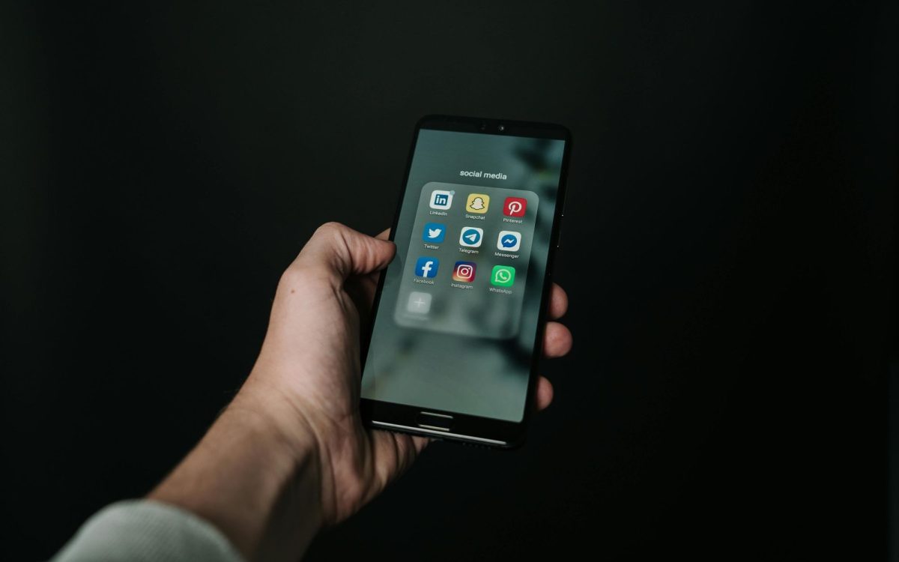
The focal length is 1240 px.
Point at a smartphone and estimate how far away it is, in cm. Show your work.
Pixel: (466, 282)
Opposite edges: (436, 436), (500, 121)
Span in pixels = sqrt((500 - 436)^2 + (436 - 121)^2) = 321 px
Actual span: about 15.2 cm
Depth = focal length * actual span / span in pixels = 1240 * 15.2 / 321 = 58.7 cm
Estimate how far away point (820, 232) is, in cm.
73.0
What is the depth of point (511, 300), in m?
0.579
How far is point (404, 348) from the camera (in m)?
0.575
